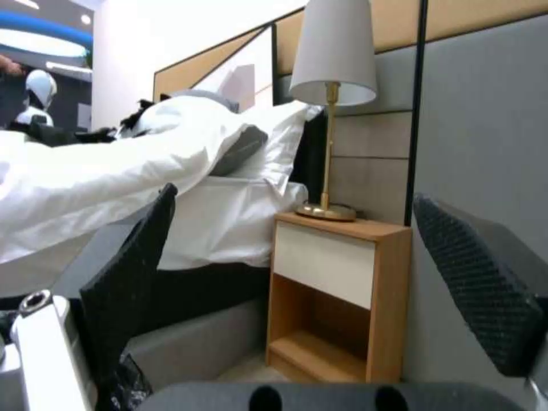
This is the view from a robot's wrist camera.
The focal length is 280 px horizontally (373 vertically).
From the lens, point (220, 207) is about 854 millimeters away.
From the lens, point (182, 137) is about 771 millimeters away.
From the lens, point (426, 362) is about 899 millimeters away.
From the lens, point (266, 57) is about 1283 millimeters away.
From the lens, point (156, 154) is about 682 millimeters away.
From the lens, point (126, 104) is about 2862 millimeters away.
